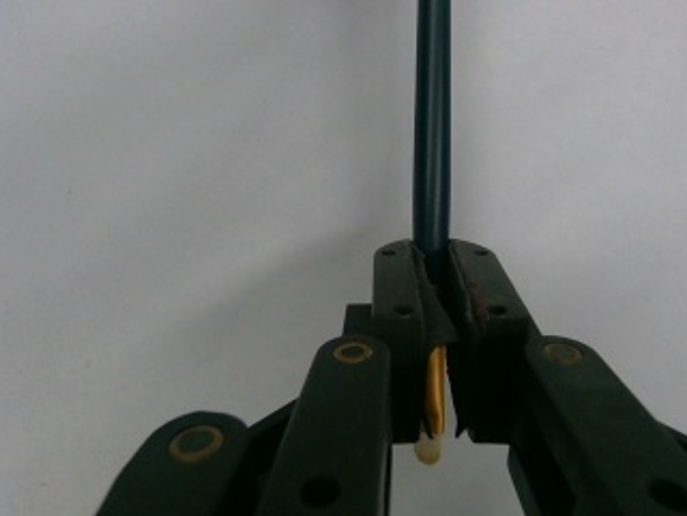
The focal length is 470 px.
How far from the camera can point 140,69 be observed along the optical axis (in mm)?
120

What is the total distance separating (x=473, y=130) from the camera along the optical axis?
117 millimetres

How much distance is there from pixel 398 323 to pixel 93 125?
0.308 ft

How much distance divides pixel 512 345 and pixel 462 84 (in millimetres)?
71

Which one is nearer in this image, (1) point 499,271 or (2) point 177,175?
(1) point 499,271

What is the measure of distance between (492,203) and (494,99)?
1.04 inches

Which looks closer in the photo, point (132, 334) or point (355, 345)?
point (355, 345)

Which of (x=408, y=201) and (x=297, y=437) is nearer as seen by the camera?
(x=297, y=437)

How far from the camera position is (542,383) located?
0.07 metres

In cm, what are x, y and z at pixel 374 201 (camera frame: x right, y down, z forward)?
(0.8, -1.5, 11.9)

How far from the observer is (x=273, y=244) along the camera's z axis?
12.1 cm

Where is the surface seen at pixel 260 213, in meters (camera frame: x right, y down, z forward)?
(-0.021, -0.011, 0.121)

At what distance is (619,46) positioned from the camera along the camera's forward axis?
4.49 inches

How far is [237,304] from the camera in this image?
0.12 meters

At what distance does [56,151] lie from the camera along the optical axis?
4.79 inches

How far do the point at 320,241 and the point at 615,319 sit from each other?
0.265 feet

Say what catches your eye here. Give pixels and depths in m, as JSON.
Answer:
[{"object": "thin dark stick", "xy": [430, 130], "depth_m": 0.106}]

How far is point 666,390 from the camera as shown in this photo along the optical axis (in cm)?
11.9
